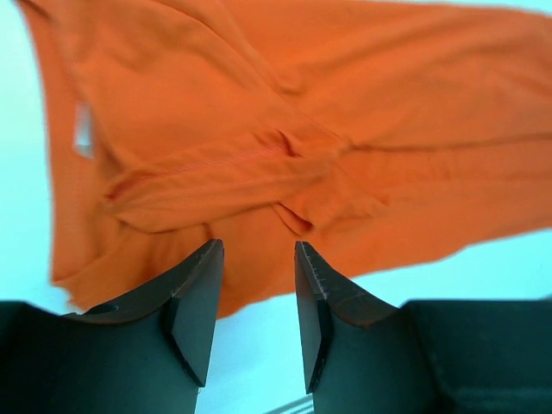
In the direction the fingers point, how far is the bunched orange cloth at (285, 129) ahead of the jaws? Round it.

Around 12 cm

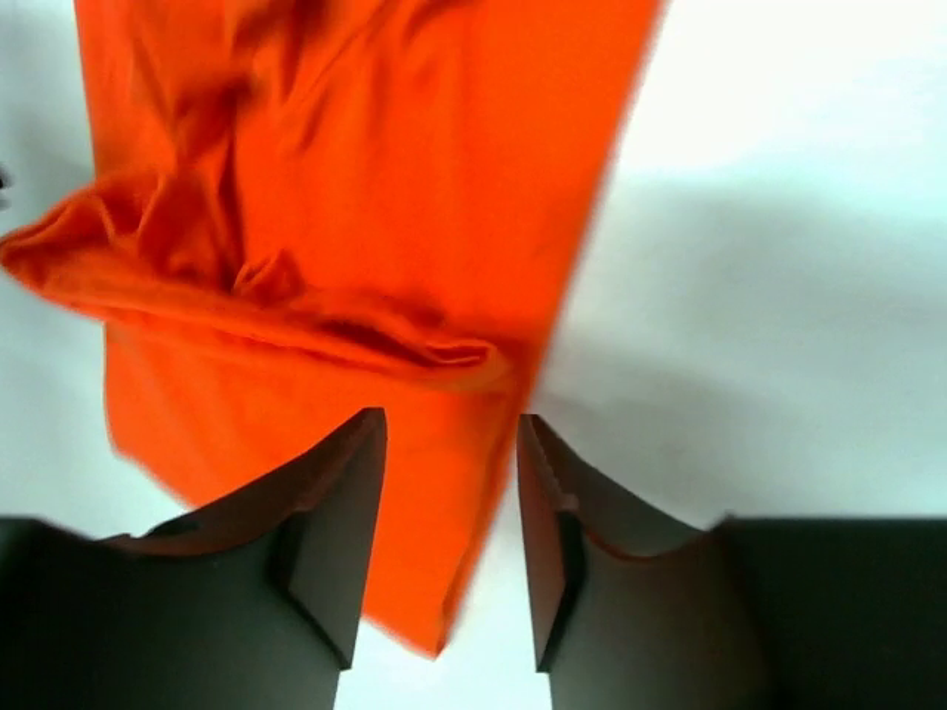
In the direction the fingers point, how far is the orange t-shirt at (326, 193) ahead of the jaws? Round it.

Around 11 cm

